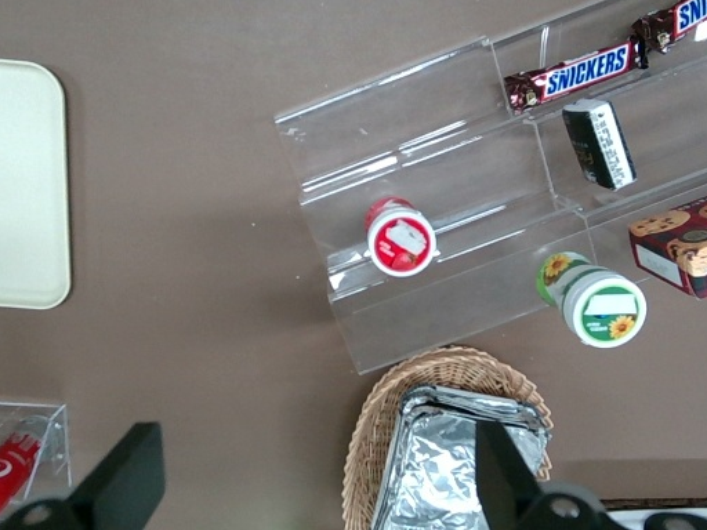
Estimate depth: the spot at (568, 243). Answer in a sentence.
The camera is 482 mm from the spot at (568, 243).
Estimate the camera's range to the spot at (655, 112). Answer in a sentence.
It's 558 mm away.
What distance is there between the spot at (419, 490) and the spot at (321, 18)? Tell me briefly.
Just about 490 mm.
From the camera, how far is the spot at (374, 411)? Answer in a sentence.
Its depth is about 619 mm.
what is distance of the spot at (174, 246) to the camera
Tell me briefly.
Close to 597 mm.
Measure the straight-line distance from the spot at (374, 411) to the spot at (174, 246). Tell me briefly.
Just about 286 mm.
